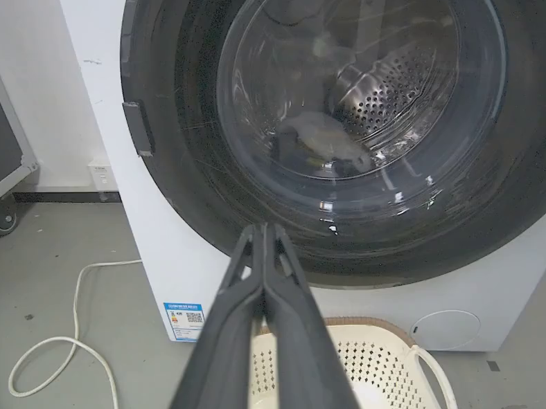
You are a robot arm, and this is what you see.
Q: Let me know the depth of pixel (192, 91). I need it in m. Reply in plain English.
A: About 0.372 m.
Q: Checking: how far is pixel (293, 107) from my camera right now, in m? Reply in plain English.
A: Its depth is about 0.425 m.
Q: Measure the straight-line distance from pixel (72, 113) to pixel (293, 107). I need it in m. Reply in plain English.
A: Roughly 0.871 m.
Q: Can you tell how much farther the camera is from pixel (72, 113) than from pixel (461, 1), in m? Reply in plain English.
A: Something like 0.680 m.
Q: Of the two, pixel (197, 168) and pixel (77, 371), which is closest to the camera? Reply in plain English.
A: Closer: pixel (197, 168)
Q: distance camera pixel (490, 176)
I need it in m. Reply in plain English.
A: 0.375 m or so.
